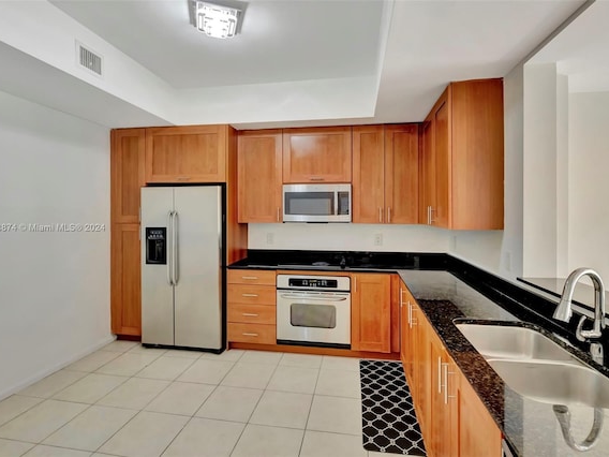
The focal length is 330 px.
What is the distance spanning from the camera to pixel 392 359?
10.6 feet

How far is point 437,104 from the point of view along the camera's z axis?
265cm

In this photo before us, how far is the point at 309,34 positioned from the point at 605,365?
2.46 meters

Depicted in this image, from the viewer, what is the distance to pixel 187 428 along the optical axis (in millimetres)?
2182

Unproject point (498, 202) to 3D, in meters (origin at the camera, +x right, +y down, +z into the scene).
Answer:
(1.32, -0.18, 2.22)

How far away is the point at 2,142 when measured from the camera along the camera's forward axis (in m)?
2.59

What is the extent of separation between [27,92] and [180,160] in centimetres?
129

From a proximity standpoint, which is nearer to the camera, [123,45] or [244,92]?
[123,45]

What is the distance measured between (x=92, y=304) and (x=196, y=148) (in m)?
1.95

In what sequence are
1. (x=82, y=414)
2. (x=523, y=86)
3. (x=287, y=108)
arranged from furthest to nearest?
1. (x=287, y=108)
2. (x=82, y=414)
3. (x=523, y=86)

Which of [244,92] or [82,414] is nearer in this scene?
[82,414]

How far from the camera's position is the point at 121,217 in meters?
3.67

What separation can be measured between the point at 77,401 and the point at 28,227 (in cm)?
147

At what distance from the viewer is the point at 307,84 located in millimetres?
3224

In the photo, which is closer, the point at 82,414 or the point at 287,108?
the point at 82,414

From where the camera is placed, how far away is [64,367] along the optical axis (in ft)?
10.2

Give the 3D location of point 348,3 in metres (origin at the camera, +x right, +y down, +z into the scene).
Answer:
(0.27, -1.37, 2.01)

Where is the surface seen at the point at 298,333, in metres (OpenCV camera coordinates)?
(-0.06, 1.05, 3.33)

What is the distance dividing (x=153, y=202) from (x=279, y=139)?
147cm

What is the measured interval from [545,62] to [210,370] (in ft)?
11.0

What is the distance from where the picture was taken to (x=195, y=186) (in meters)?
3.48

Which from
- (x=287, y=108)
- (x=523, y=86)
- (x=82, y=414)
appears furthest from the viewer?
(x=287, y=108)

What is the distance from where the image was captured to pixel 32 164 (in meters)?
2.83
